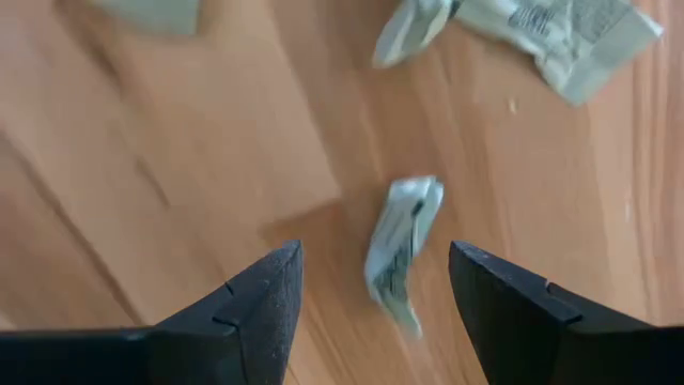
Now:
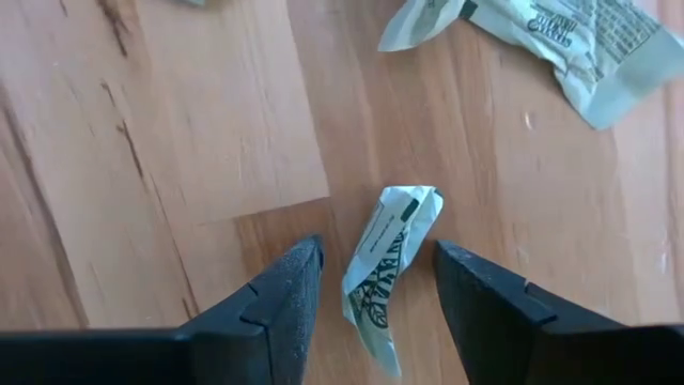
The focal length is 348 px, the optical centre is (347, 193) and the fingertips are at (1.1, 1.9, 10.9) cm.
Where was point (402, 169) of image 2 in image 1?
[403, 164]
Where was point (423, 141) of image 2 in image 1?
[420, 136]
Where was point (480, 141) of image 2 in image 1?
[471, 129]
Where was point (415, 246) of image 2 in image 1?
[424, 232]
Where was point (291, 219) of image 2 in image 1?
[309, 222]
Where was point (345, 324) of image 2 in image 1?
[371, 299]
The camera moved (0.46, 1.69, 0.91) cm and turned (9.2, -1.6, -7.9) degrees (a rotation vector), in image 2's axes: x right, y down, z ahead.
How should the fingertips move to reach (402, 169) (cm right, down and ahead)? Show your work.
Same point in image 1: (403, 164)
Lens distortion: small
Corrected for the turn = (403, 164) rotated by (-9.2, 1.6, 7.9) degrees = (413, 229)
Disparity in y = 229 − 169 = 60 px
Pixels from centre = 229 − 193 = 36 px
Depth = (focal length × move down − pixels from centre × move ahead) / disparity = (348 × 1.69 − 36 × 0.91) / 60 = (588.12 − 32.76) / 60 = 555.36 / 60 = 9.3 cm
Right of the camera = (x − centre x) × depth / focal length = (402 − 347) × 9.3 / 348 = 1.5 cm
Down from the camera = (y − centre y) × depth / focal length = (169 − 193) × 9.3 / 348 = -0.6 cm
Offset = (right, down, depth) − fingertips = (1.5, -0.6, 9.3) − (1.1, 1.9, 10.9) = (0.4, -2.5, -1.6) cm
Would the fingertips close on that exact spot? no
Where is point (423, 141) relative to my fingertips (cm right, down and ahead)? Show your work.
Same point in image 1: (420, 136)
Lens distortion: small
Corrected for the turn = (420, 136) rotated by (-9.2, 1.6, 7.9) degrees = (433, 203)
Disparity in y = 203 − 141 = 62 px
Pixels from centre = 203 − 193 = 10 px
Depth = (focal length × move down − pixels from centre × move ahead) / disparity = (348 × 1.69 − 10 × 0.91) / 62 = (588.12 − 9.1) / 62 = 579.02 / 62 = 9.3 cm
Right of the camera = (x − centre x) × depth / focal length = (423 − 347) × 9.3 / 348 = 2.0 cm
Down from the camera = (y − centre y) × depth / focal length = (141 − 193) × 9.3 / 348 = -1.4 cm
Offset = (right, down, depth) − fingertips = (2.0, -1.4, 9.3) − (1.1, 1.9, 10.9) = (0.9, -3.3, -1.6) cm
Would the fingertips close on that exact spot? no
